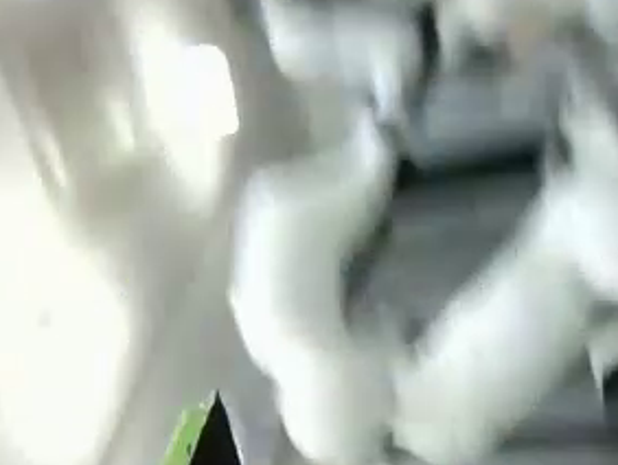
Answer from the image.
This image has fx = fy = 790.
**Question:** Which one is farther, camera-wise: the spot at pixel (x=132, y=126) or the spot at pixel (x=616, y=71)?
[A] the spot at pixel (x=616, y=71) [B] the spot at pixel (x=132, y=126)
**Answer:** B

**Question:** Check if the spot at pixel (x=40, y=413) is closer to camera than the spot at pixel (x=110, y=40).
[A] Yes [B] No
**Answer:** A

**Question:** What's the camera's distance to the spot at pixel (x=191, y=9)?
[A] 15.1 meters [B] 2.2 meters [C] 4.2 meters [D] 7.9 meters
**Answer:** C

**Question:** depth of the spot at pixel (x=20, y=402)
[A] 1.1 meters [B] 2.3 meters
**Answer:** B

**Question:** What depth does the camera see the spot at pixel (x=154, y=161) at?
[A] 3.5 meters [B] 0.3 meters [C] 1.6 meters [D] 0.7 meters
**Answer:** A

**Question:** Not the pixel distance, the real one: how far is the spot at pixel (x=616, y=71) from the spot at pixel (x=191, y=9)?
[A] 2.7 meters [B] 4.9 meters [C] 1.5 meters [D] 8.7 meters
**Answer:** A

